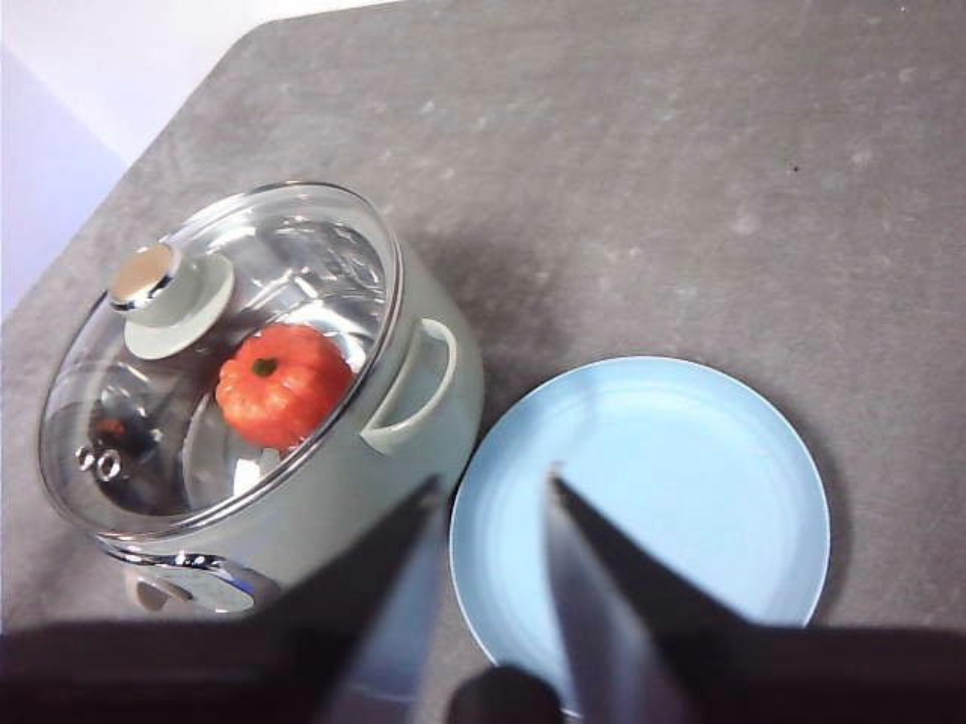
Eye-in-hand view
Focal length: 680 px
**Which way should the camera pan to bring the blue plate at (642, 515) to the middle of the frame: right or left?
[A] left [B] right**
B

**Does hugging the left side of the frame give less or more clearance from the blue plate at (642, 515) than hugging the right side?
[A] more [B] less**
A

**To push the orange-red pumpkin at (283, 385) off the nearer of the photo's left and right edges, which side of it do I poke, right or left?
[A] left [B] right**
B

